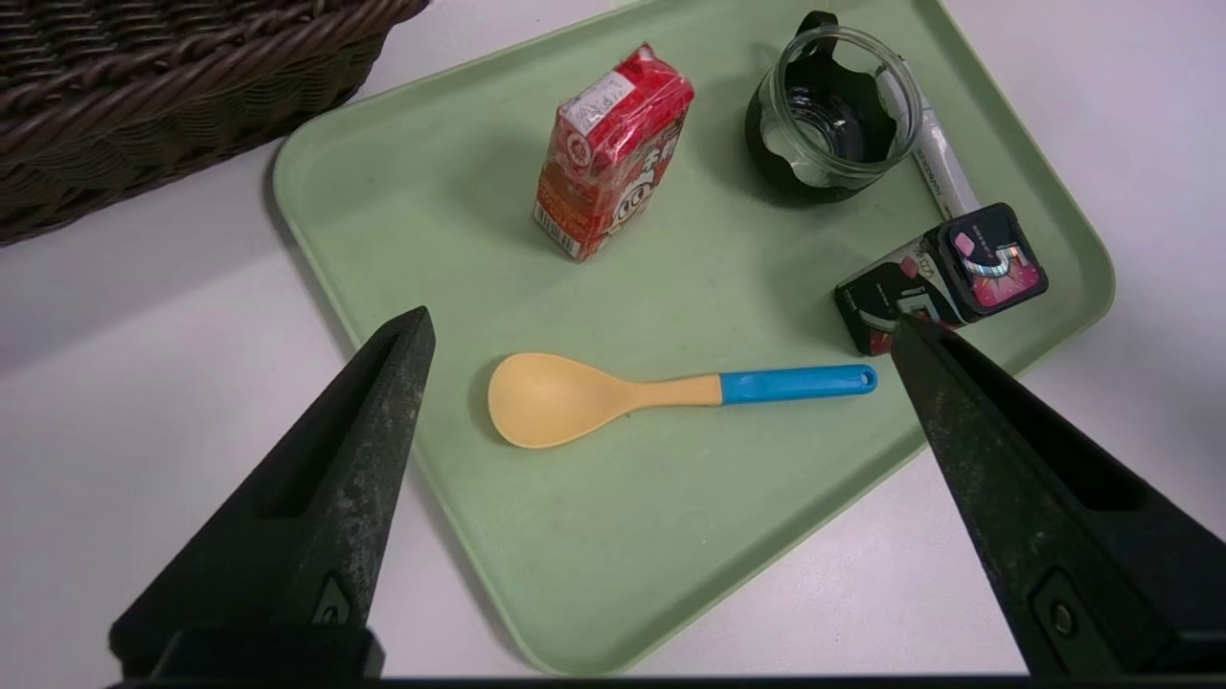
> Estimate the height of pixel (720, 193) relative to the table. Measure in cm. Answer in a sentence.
Measured up from the table, pixel (720, 193) is at 0.0 centimeters.
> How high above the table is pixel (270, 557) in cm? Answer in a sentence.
Measured up from the table, pixel (270, 557) is at 19.6 centimeters.
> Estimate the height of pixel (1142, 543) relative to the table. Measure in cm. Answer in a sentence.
Relative to the table, the height of pixel (1142, 543) is 21.5 centimeters.
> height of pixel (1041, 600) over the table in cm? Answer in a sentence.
Pixel (1041, 600) is 20.2 centimeters above the table.
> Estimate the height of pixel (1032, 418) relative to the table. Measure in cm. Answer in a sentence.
Relative to the table, the height of pixel (1032, 418) is 19.8 centimeters.
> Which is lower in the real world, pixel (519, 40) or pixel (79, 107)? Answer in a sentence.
Of pixel (519, 40) and pixel (79, 107), pixel (519, 40) is lower.
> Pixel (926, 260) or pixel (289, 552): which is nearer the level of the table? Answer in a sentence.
Of pixel (926, 260) and pixel (289, 552), pixel (926, 260) is lower.
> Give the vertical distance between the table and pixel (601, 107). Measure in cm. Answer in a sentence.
Pixel (601, 107) is 9.3 centimeters above the table.
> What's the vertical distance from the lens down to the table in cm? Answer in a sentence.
The camera is 27.3 centimeters above the table.
